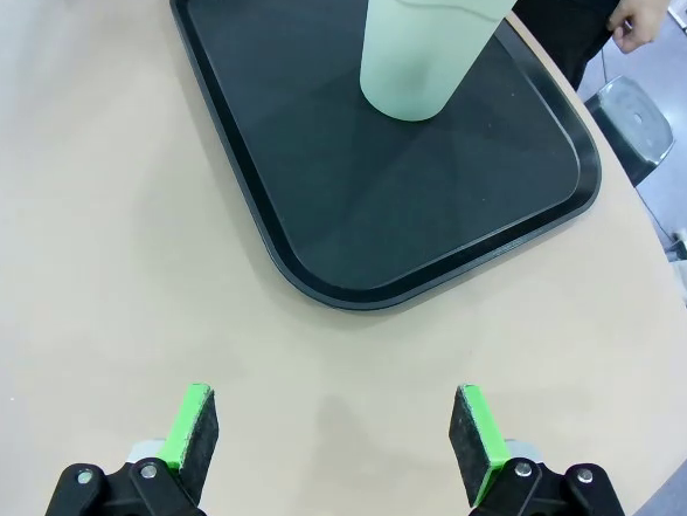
What's the camera's distance to the spot at column 311, row 89?
~290 mm
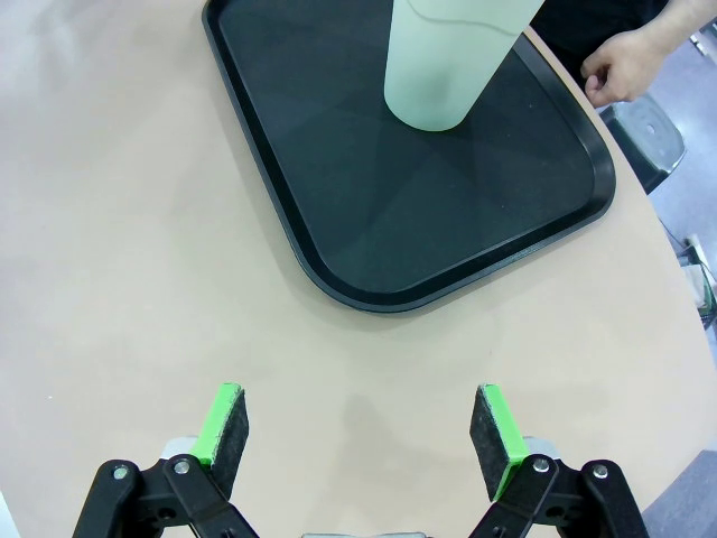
What's the camera's distance to the spot at column 91, row 358?
~232 mm
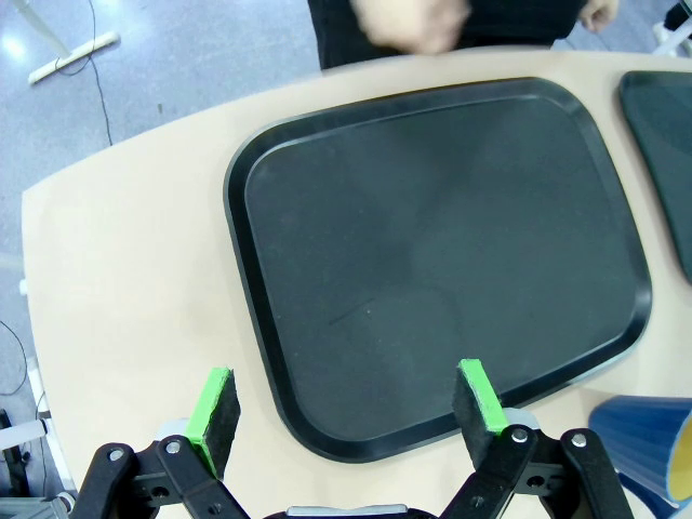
What's the camera's distance to the spot at column 423, row 425?
~271 mm
